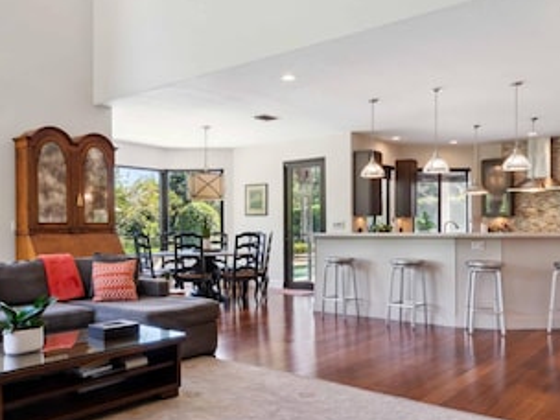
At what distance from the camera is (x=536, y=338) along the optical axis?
218 inches

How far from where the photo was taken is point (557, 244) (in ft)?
20.2

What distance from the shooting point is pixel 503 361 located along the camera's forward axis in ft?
15.0

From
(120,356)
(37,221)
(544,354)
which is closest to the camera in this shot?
(120,356)

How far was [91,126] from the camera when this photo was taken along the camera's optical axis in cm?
663

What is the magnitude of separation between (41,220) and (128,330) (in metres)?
2.95

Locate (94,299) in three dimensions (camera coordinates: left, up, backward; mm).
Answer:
(1702, -819, -4813)

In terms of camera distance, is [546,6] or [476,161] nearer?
[546,6]

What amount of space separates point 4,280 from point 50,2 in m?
3.51

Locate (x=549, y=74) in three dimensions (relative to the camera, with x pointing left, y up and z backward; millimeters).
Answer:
(-2760, 1391, -6103)

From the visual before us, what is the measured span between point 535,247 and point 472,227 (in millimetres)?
4839

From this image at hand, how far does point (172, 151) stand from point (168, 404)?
25.4 feet

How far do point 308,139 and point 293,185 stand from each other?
863 mm

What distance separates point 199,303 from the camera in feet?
15.1

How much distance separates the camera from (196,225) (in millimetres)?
10370

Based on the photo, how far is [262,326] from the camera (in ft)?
19.5

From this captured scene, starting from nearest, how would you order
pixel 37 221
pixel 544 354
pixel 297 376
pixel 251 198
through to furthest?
pixel 297 376
pixel 544 354
pixel 37 221
pixel 251 198

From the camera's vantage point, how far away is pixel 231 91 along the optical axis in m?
6.38

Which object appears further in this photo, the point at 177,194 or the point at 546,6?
the point at 177,194

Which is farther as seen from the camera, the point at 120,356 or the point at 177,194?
the point at 177,194

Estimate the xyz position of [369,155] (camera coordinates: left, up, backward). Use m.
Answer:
(-1.42, 0.88, -9.30)

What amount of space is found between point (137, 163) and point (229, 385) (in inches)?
274

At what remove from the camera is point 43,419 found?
2.70 meters
